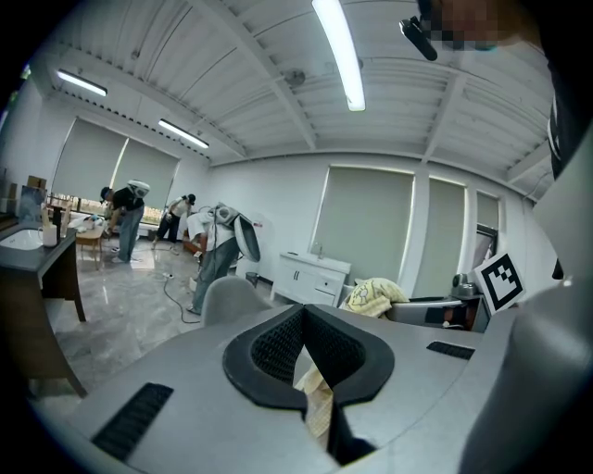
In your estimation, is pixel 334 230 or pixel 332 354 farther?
pixel 334 230

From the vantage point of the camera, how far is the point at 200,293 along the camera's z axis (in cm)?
120.3

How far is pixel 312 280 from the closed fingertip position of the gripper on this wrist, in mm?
1759

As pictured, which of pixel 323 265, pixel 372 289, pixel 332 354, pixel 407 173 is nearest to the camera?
pixel 332 354

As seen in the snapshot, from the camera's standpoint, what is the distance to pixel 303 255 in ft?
7.321

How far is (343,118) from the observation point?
1626 millimetres

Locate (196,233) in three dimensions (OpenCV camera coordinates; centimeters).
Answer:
(-91.5, -2.3, 109.2)

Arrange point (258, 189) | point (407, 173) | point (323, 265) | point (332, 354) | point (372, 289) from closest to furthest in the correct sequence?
point (332, 354) < point (372, 289) < point (323, 265) < point (407, 173) < point (258, 189)

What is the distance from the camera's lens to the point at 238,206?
316.0 centimetres

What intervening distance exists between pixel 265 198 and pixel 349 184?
1.717m

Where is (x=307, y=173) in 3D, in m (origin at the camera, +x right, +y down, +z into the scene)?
(0.157, -1.233, 2.603)

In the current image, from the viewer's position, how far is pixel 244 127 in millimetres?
2187

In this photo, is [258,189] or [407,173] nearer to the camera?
[407,173]

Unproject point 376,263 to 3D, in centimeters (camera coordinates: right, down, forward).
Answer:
(123.0, 43.1, 204.1)

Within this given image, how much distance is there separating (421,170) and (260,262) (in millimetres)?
3416

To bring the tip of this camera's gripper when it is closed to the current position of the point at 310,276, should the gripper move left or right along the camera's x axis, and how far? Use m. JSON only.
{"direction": "right", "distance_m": 0.146}

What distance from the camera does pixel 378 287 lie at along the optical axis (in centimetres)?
16.0

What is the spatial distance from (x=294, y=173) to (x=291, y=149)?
1.627 feet

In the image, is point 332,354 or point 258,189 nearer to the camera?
point 332,354

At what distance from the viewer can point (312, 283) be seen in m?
1.774

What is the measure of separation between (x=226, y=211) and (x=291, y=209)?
158.8 cm

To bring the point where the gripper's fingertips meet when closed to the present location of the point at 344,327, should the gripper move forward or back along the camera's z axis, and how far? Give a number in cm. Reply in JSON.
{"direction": "back", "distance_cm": 3.9}

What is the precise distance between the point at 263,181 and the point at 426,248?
333.2cm

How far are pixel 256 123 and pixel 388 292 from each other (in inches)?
117.13

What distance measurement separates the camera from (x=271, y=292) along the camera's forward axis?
2004mm

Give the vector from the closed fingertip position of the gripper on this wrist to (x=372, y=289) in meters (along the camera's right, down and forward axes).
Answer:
(0.086, 0.015, 0.051)

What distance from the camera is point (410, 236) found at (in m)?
1.816
